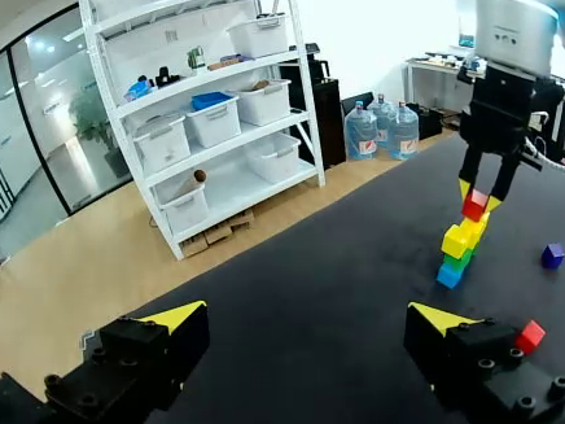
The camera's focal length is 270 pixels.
Input: Given pixel <185, 412> and pixel <363, 69>, return the one closer to the camera.
Output: pixel <185, 412>
Input: Pixel <450, 311> or pixel <237, 257>: which one is farther away from the camera?
Output: pixel <237, 257>
Input: Please verify whether the lens is less than 4ft from pixel <153, 237>. True or false?
Output: false
